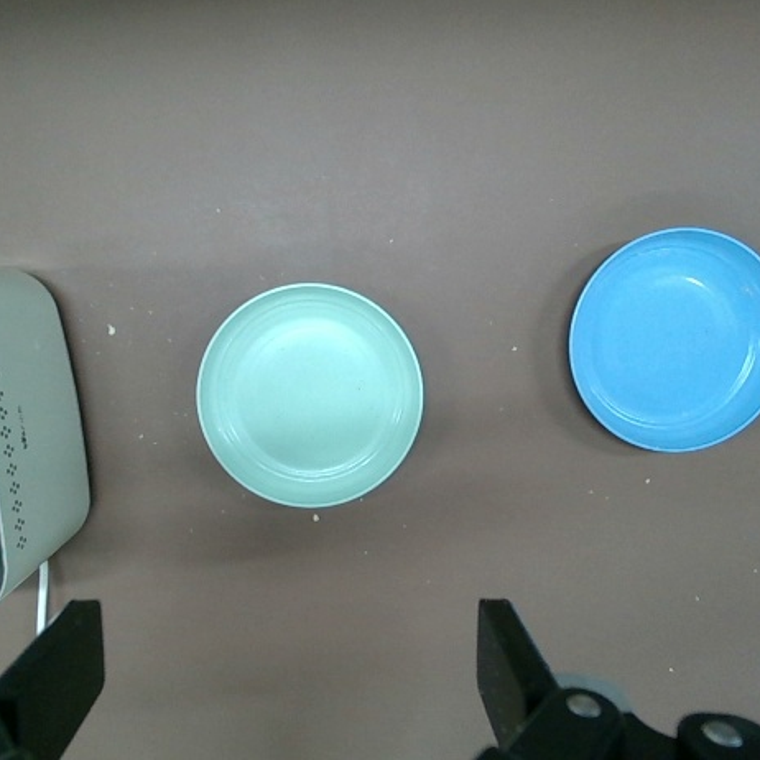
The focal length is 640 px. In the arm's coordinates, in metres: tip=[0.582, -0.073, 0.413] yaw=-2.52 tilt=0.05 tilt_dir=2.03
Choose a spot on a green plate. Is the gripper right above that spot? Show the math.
Green plate: pixel (311, 380)
Where the gripper would land: (324, 380)
Error right in the image ≈ -0.012 m
Error up in the image ≈ 0.000 m
Image right, in the arm's axes = (cos(yaw), sin(yaw)) = (cos(-2.52), sin(-2.52)) = (-0.813, -0.582)
Image up, in the arm's axes = (-sin(yaw), cos(yaw)) = (0.582, -0.813)
Move = error right × image right + error up × image up = -0.012 × (-0.813, -0.582) + 0.000 × (0.582, -0.813) = (0.010, 0.007) m
New position = tip + move = (0.582, -0.073) + (0.010, 0.007) = (0.592, -0.066) m
Length of the move = √(0.010² + 0.007²) = 0.012 m
Lined up (within 0.02 m)? 0.012 < 0.02, so yes
